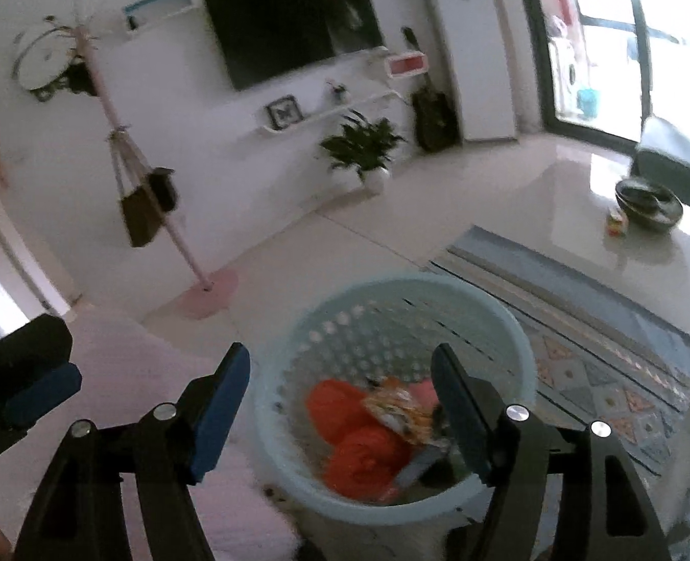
1. The spot at (155, 142) or the spot at (336, 77), which one's closer?
The spot at (155, 142).
2. Give the pixel coordinates of the patterned rug.
(599, 349)
3. Along the viewing direction, how far away is the spot at (338, 83)? Give it in meters.
About 1.70m from the camera.
